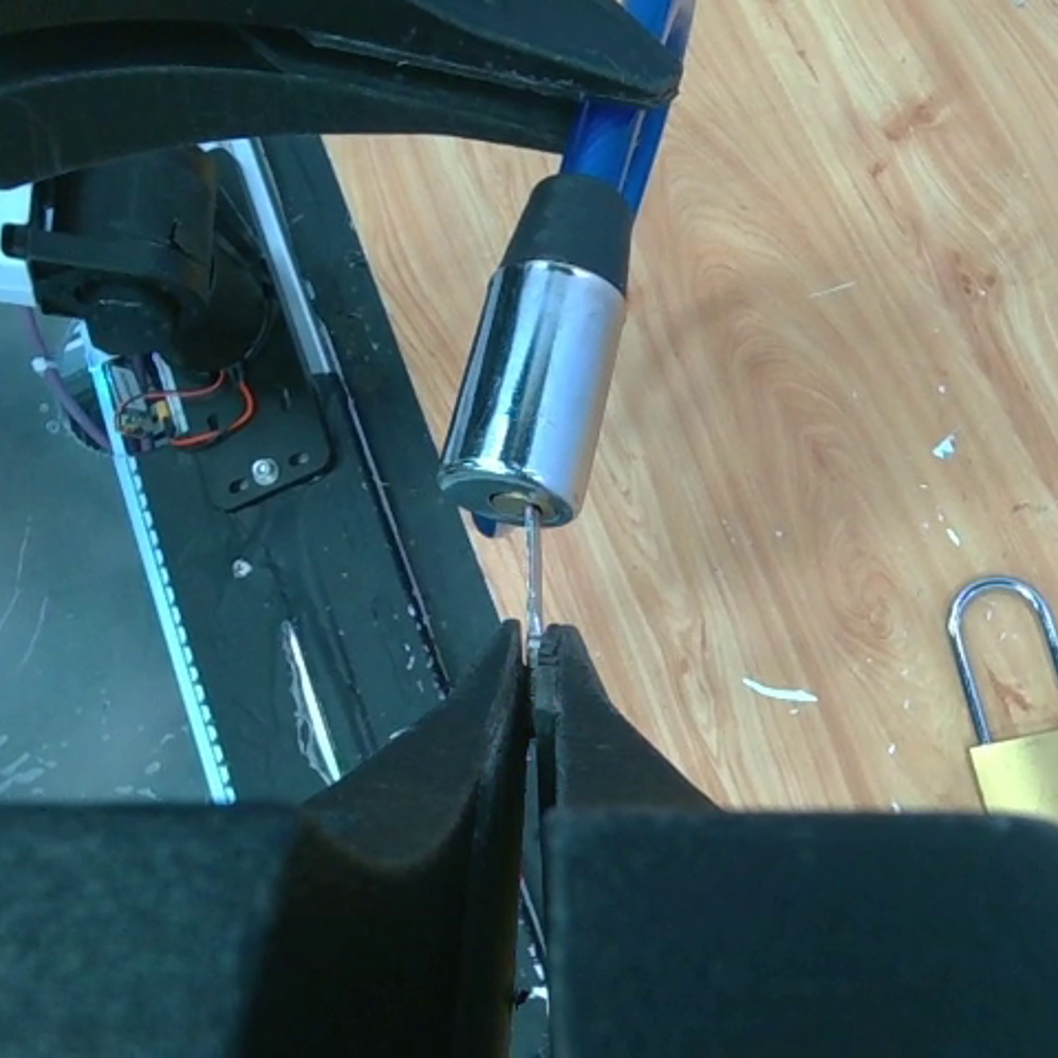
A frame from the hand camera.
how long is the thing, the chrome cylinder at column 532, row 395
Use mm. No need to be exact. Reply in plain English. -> The longest visible dimension of the chrome cylinder at column 532, row 395 is 43 mm.
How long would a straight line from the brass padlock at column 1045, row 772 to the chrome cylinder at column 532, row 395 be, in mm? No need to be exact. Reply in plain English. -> As the crow flies, the brass padlock at column 1045, row 772 to the chrome cylinder at column 532, row 395 is 347 mm.
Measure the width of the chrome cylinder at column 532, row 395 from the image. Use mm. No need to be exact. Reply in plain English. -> In reality, the chrome cylinder at column 532, row 395 is 23 mm wide.
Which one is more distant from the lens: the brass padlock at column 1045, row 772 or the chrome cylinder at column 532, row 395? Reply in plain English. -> Between the brass padlock at column 1045, row 772 and the chrome cylinder at column 532, row 395, the more distant from the lens is the brass padlock.
